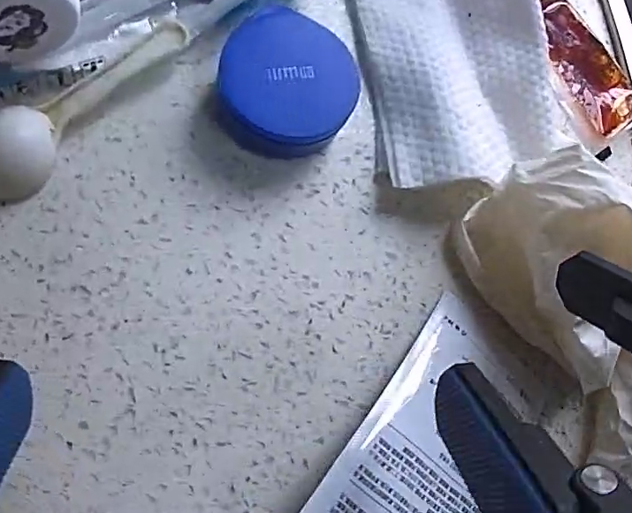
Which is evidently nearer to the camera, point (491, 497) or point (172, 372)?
point (491, 497)

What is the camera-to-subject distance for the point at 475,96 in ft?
0.58

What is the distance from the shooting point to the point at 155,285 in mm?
149

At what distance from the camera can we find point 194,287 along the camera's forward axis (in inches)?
5.99

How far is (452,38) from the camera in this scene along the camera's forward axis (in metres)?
0.18

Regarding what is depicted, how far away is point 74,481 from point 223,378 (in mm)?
52

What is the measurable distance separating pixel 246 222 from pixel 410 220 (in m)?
0.05

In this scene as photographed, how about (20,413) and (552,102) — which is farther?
(552,102)

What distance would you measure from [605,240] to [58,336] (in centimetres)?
16.0

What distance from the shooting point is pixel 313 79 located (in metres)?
0.15

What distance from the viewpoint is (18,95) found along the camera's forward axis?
14.3 cm

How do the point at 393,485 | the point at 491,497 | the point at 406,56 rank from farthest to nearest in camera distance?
the point at 406,56 → the point at 393,485 → the point at 491,497

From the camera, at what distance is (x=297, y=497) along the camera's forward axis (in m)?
0.15

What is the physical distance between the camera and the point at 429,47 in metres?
0.17

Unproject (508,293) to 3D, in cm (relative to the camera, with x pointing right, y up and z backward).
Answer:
(6.3, -1.3, -16.9)

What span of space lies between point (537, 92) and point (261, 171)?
106 mm

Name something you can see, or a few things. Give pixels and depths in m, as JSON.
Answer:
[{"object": "white spoon", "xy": [10, 161], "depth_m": 0.134}, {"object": "white printed packet", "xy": [399, 505], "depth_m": 0.135}, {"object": "blue lid", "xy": [288, 81], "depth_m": 0.153}]

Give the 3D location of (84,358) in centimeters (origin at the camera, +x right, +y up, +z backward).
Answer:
(-6.4, -3.0, -14.0)
